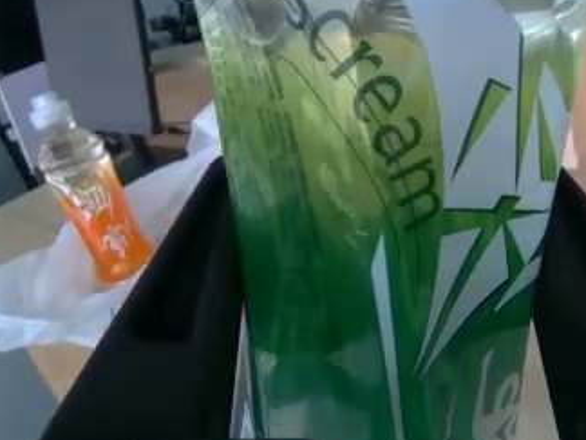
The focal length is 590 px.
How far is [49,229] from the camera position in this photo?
90.9 centimetres

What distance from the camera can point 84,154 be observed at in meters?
0.640

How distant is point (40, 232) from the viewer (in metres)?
0.914

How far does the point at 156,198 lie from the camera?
0.760m

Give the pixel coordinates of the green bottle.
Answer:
[395, 221]

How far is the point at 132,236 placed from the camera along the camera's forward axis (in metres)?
0.689

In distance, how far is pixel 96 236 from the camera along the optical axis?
66.4 centimetres

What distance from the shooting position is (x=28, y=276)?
64.9cm

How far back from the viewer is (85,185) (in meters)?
0.644
